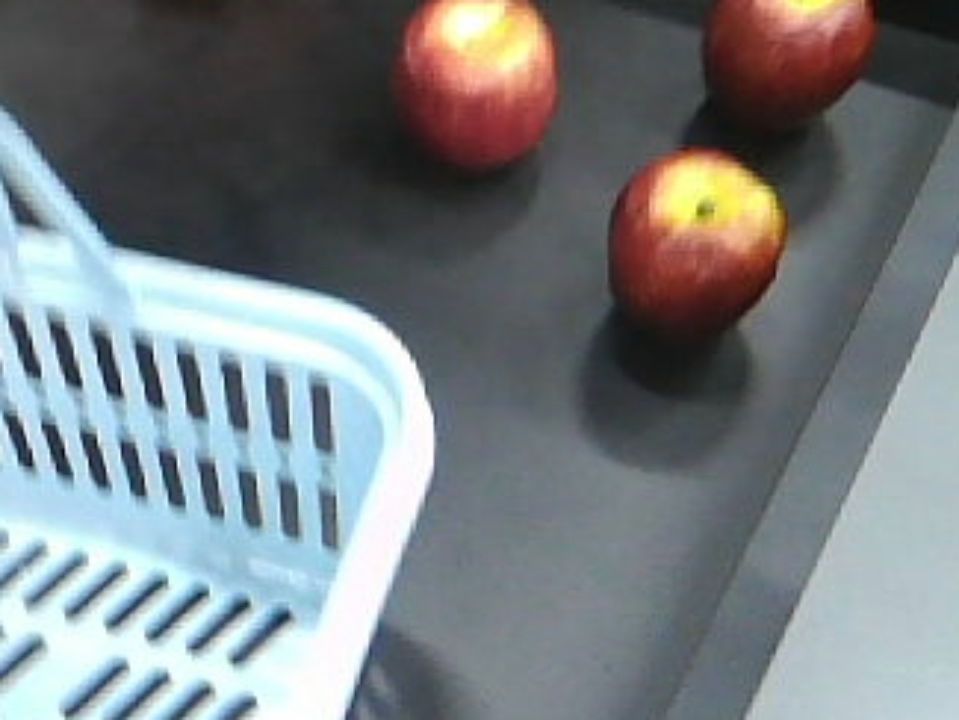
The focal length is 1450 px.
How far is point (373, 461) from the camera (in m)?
0.50
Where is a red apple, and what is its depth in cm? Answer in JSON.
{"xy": [473, 81], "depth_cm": 65.1}
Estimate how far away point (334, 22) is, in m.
0.77
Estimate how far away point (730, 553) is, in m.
0.59
